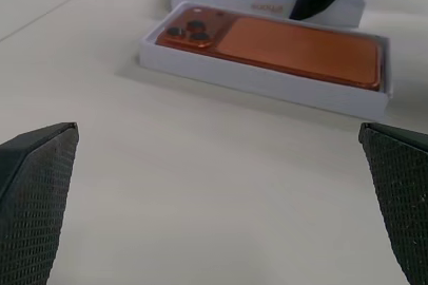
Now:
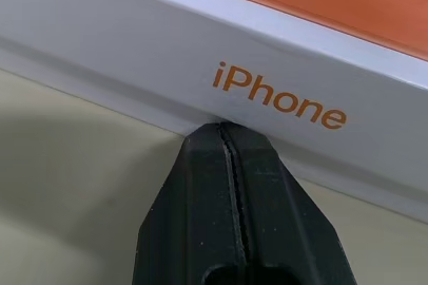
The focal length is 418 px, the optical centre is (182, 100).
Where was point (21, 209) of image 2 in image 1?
[191, 98]
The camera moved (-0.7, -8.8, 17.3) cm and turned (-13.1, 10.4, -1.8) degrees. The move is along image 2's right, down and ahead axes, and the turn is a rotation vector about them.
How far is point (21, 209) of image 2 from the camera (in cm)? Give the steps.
In image 1: (191, 98)
Lens distortion: small
With the camera's turn undone = (191, 98) rotated by (13.1, -10.4, 1.8) degrees = (115, -1)
Parallax in y = -1 - 209 = -210 px
Pixels from centre = -1 - 100 = -101 px
Depth = (focal length * move down - pixels from centre * move ahead) / parallax = (418 * (-8.8) - (-101) * 17.3) / (-210) = (-3678.4 - (-1747.3)) / (-210) = -1931.1 / (-210) = 9.2 cm
